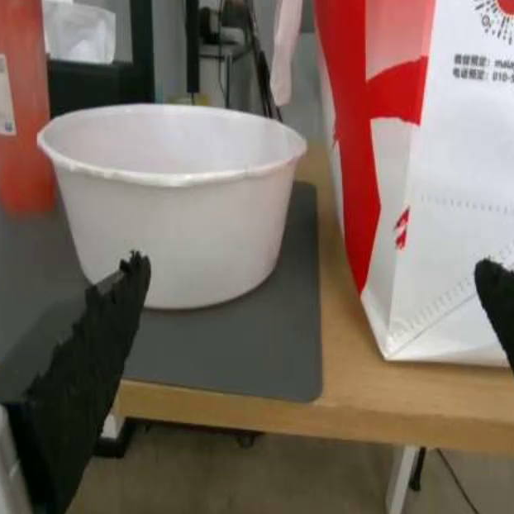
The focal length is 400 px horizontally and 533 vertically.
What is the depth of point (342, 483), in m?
1.212
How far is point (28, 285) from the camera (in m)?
0.344
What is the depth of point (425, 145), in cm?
26.2
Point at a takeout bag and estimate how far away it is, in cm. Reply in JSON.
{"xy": [502, 107], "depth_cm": 25.1}
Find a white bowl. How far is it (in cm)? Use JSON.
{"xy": [184, 185], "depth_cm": 27.2}
